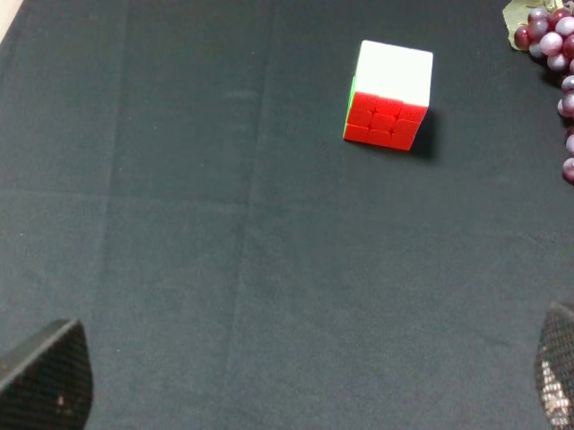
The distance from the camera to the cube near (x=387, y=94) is 400 millimeters.
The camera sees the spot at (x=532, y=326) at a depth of 376 millimeters.
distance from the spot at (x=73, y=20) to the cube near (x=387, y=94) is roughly 298 millimeters
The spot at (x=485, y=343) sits 367 millimeters from the camera.
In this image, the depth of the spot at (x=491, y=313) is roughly 379 millimeters.
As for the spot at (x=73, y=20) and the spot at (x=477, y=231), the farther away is the spot at (x=73, y=20).
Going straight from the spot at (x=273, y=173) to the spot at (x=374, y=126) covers 87 millimeters.
